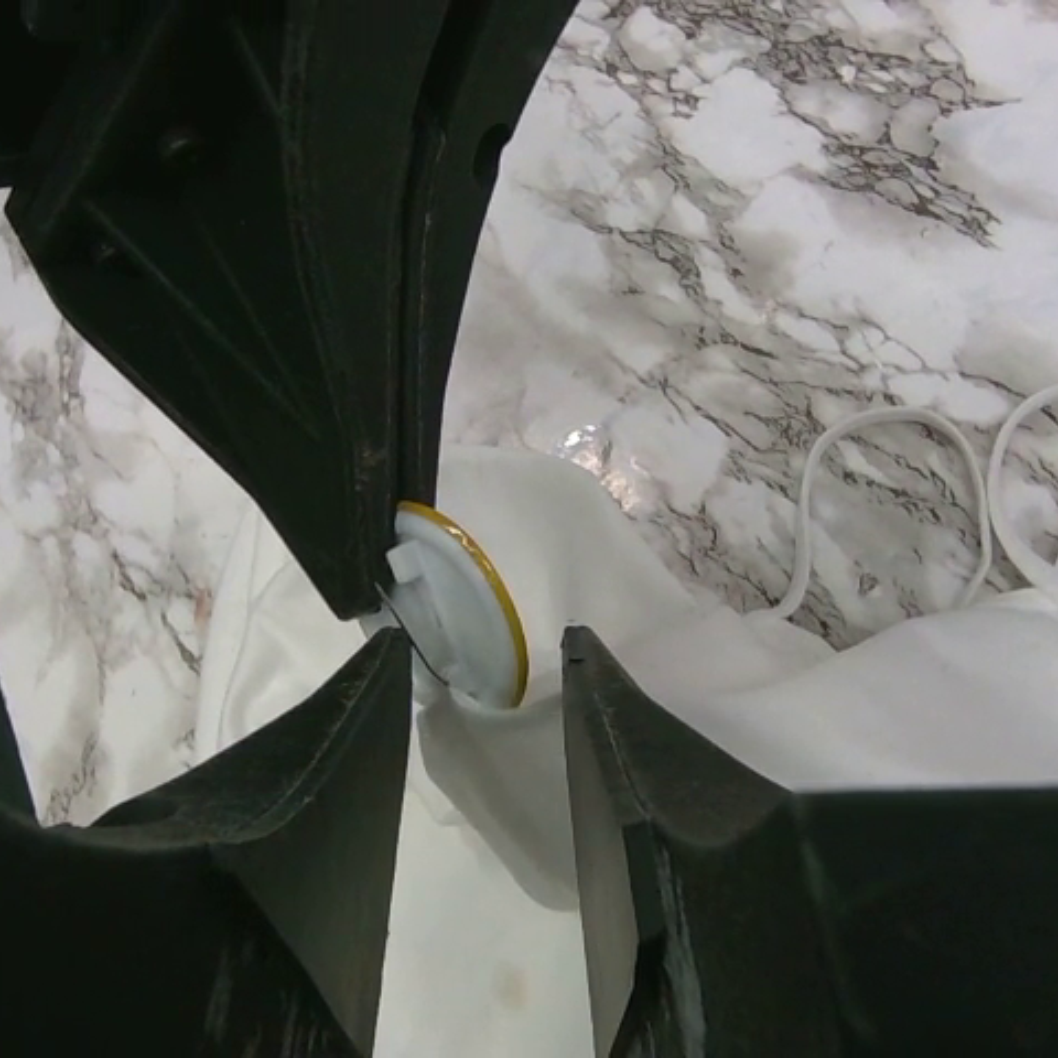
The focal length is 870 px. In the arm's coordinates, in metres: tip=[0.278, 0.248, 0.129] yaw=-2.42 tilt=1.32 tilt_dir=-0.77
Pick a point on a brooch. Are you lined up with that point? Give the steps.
Brooch: pixel (463, 607)
Where the gripper would land, going straight down: (484, 648)
Error right in the picture ≈ 0.002 m
Error up in the picture ≈ 0.004 m
Picture right, in the arm's axes = (cos(yaw), sin(yaw)) = (cos(-2.42), sin(-2.42)) = (-0.751, -0.661)
Picture up, in the arm's axes = (-sin(yaw), cos(yaw)) = (0.661, -0.751)
Move = error right × picture right + error up × picture up = 0.002 × (-0.751, -0.661) + 0.004 × (0.661, -0.751) = (0.001, -0.004) m
New position = tip + move = (0.278, 0.248) + (0.001, -0.004) = (0.279, 0.244) m
Distance to move = √(0.001² + (-0.004)²) = 0.004 m
Lined up (within 0.02 m)? 0.004 < 0.02, so yes
